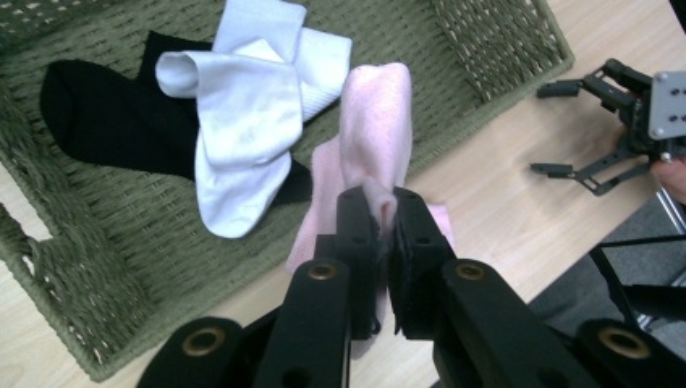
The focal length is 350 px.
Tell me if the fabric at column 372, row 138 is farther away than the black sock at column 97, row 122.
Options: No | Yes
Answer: No
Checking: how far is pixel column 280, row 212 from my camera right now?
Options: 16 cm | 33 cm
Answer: 33 cm
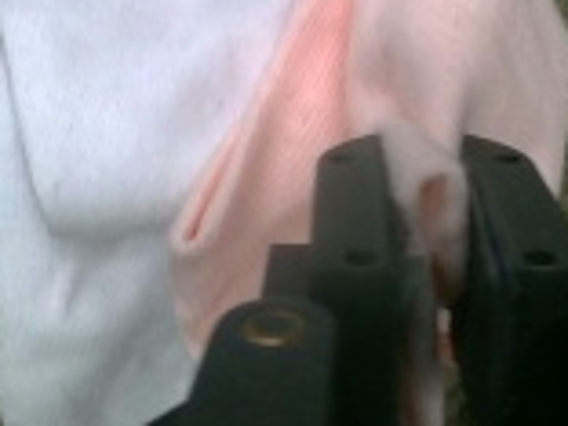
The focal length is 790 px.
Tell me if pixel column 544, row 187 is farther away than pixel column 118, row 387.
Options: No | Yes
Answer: No
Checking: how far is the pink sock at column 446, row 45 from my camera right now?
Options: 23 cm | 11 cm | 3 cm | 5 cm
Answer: 11 cm
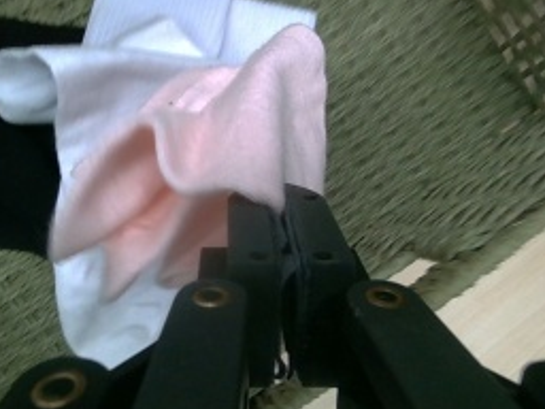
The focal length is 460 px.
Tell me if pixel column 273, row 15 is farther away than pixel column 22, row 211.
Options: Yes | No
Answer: Yes
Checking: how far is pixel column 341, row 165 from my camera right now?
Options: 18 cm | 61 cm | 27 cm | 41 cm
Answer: 27 cm
